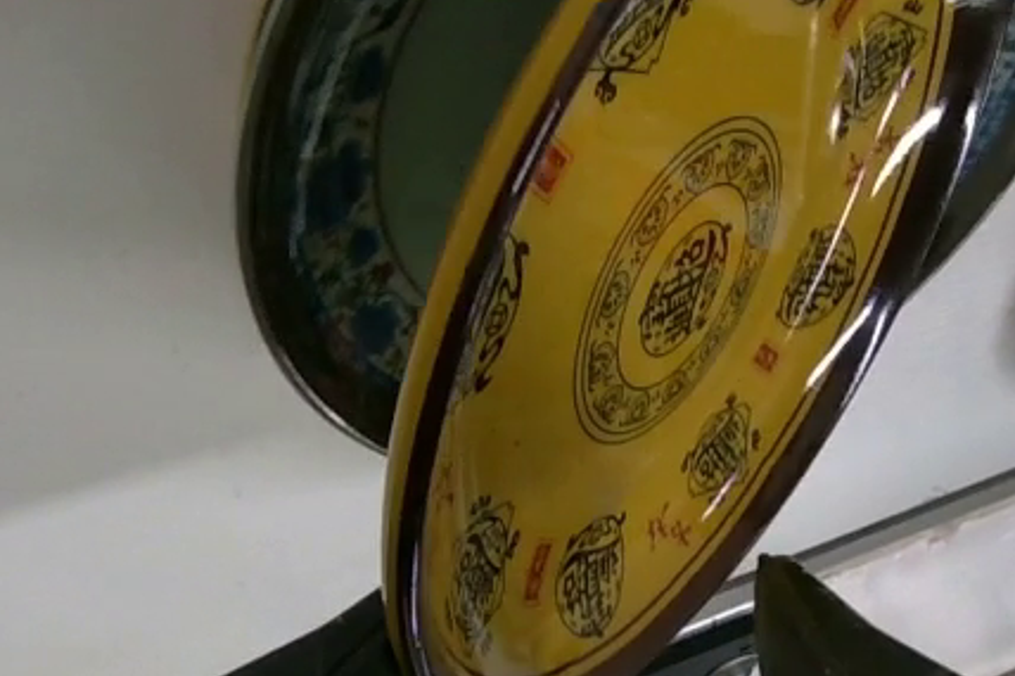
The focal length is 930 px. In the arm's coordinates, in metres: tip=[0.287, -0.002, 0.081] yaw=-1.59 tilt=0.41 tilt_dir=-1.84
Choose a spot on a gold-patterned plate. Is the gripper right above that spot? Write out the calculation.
Gold-patterned plate: at (712, 179)
Going straight down, the gripper lands at: (606, 572)
Error right in the image ~ 0.029 m
Error up in the image ~ 0.048 m
Image right, in the arm's axes = (cos(yaw), sin(yaw)) = (cos(-1.59), sin(-1.59)) = (-0.019, -1.000)
Image up, in the arm's axes = (-sin(yaw), cos(yaw)) = (1.000, -0.019)
Move = error right * image right + error up * image up = 0.029 * (-0.019, -1.000) + 0.048 * (1.000, -0.019) = (0.047, -0.030) m
New position = tip + move = (0.287, -0.002) + (0.047, -0.030) = (0.334, -0.032) m
Distance to move = sqrt(0.047**2 + (-0.030)**2) = 0.056 m
Lined up (within 0.02 m)? 0.056 >= 0.02, so no
